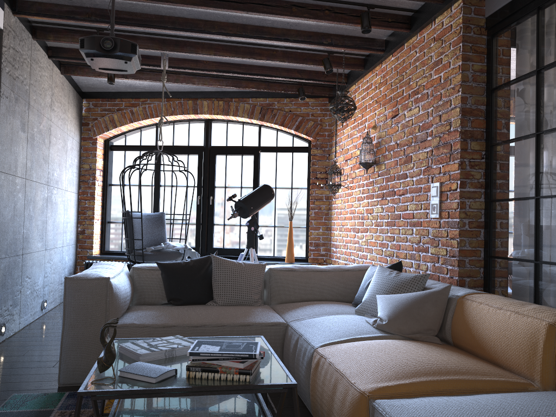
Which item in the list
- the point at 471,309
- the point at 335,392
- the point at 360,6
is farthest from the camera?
the point at 360,6

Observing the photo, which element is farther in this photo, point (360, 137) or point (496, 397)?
point (360, 137)

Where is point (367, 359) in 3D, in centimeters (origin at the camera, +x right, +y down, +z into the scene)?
(40, 66, 216)

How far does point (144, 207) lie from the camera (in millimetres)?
43126

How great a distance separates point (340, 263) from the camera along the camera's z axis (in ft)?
18.4

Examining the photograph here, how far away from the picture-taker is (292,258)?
20.3 ft

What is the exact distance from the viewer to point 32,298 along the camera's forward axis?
458cm

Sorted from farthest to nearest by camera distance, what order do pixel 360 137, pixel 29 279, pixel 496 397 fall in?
pixel 360 137, pixel 29 279, pixel 496 397

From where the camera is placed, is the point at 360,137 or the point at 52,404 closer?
the point at 52,404

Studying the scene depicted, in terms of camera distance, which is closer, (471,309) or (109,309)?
(471,309)

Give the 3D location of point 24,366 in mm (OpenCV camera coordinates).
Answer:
(-1700, 1035, 3224)

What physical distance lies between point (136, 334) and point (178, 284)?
0.62m

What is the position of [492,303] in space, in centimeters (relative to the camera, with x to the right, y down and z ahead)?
(106, 46, 239)

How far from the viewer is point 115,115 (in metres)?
6.43

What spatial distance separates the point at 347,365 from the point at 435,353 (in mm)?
430

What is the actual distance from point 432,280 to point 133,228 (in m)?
2.87

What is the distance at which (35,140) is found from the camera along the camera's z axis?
4498mm

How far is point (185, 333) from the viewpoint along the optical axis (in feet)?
9.74

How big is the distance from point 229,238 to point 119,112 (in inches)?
1497

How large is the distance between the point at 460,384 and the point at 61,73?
5.13 meters

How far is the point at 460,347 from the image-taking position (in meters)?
2.53

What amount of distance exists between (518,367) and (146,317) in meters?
2.11

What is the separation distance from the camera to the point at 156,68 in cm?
507
